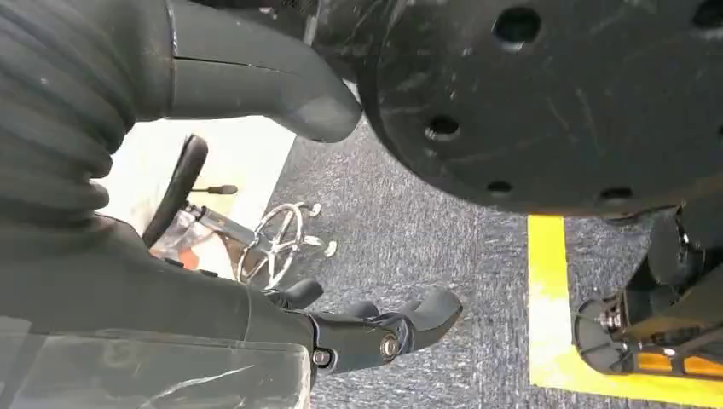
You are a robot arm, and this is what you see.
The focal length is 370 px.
By my estimate, the point at [672, 32] is 6.7 centimeters from the camera.
By my estimate, the point at [621, 188] is 10.4 centimeters from the camera.
By my estimate, the point at [627, 233] is 63.2 centimeters from the camera.
By my estimate, the point at [650, 285] is 43.6 centimeters from the camera.
By my estimate, the point at [529, 38] is 7.6 centimeters from the camera.
By my estimate, the point at [575, 339] is 58.3 centimeters from the camera.
The range from the camera to the point at [534, 324] is 65.8 centimeters.
The direct distance between the point at [650, 285] and the point at [534, 324] works out to 25.4 centimeters.
